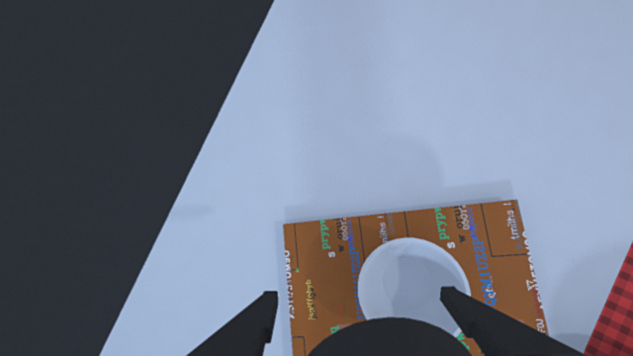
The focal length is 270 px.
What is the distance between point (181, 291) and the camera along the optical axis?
0.33 m

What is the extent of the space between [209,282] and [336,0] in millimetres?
379

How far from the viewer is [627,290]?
0.763ft

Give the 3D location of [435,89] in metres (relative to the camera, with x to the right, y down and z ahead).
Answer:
(0.130, -0.097, 0.296)

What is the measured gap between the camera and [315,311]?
279 mm

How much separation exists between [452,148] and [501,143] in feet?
0.15

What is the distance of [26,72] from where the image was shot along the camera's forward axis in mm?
1888

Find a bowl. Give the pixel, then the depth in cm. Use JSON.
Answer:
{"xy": [409, 282], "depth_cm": 26.0}

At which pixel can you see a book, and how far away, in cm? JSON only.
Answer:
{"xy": [458, 229], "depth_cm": 26.1}

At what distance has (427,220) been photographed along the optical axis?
0.27 metres

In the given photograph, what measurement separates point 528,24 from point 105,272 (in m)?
1.95

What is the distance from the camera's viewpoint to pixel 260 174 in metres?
0.33

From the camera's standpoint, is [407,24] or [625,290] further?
[407,24]

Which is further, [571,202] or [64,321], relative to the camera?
[64,321]

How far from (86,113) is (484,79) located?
2.17 m

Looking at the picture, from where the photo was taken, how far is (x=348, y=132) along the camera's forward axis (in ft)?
1.02

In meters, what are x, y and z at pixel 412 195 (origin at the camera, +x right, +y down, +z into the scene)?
(0.101, 0.018, 0.284)

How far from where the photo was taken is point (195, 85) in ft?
5.06

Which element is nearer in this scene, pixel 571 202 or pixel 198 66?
pixel 571 202
